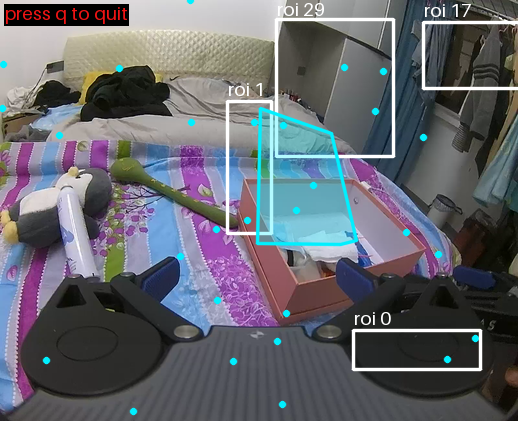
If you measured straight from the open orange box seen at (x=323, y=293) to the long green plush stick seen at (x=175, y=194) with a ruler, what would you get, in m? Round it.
0.44
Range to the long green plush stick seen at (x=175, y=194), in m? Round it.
0.61
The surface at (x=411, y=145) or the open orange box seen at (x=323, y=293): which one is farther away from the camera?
surface at (x=411, y=145)
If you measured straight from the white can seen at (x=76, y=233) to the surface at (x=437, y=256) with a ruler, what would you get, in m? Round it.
0.95
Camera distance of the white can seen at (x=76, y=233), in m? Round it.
0.37
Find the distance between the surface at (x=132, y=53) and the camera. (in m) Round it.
1.44
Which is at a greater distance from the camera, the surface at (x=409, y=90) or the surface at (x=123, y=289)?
surface at (x=409, y=90)
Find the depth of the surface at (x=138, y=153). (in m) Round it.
0.72
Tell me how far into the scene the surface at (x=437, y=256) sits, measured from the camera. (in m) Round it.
0.60
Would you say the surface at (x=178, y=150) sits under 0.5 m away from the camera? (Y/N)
N
